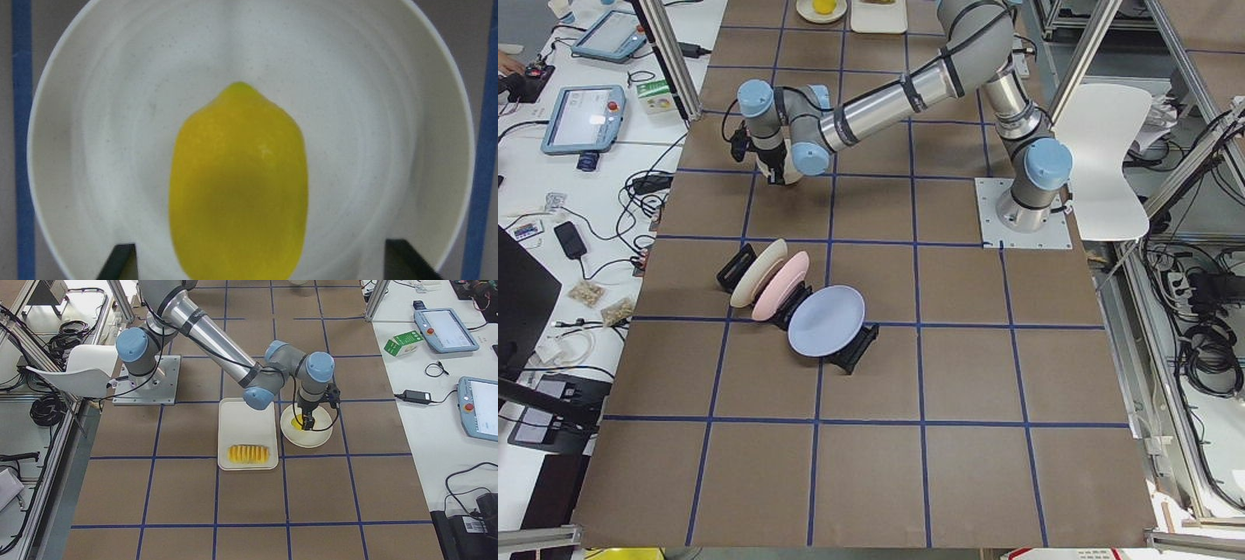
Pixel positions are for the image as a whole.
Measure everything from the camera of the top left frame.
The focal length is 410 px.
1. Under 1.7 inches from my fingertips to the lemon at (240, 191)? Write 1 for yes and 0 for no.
1
